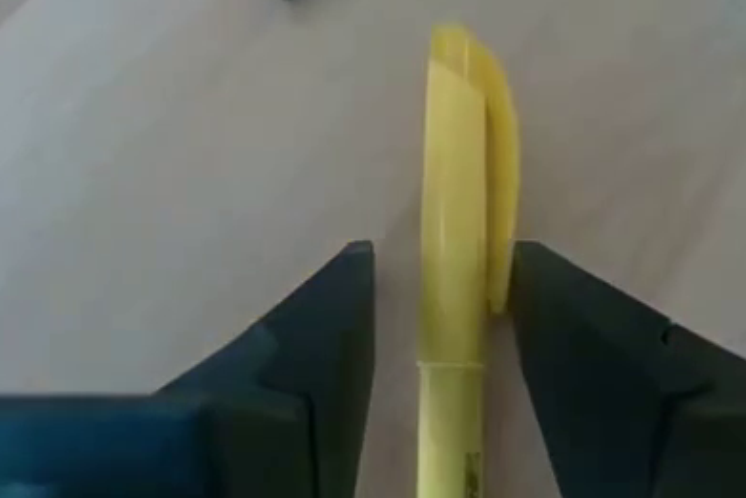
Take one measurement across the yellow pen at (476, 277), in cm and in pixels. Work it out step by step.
Physical size ≈ 1.5 cm
Endpoints: (421, 275), (510, 279)
Apparent size = √((510 - 421)² + (279 - 275)²) = 89 px
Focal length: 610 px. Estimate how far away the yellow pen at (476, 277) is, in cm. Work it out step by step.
Depth = focal length · physical size / apparent size = 610 · 1.5 / 89 = 10.3 cm
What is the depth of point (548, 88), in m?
0.11
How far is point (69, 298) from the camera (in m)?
0.10
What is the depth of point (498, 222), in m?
0.10
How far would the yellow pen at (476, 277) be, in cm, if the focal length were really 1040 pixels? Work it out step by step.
Depth = focal length · physical size / apparent size = 1040 · 1.5 / 89 = 17.5 cm
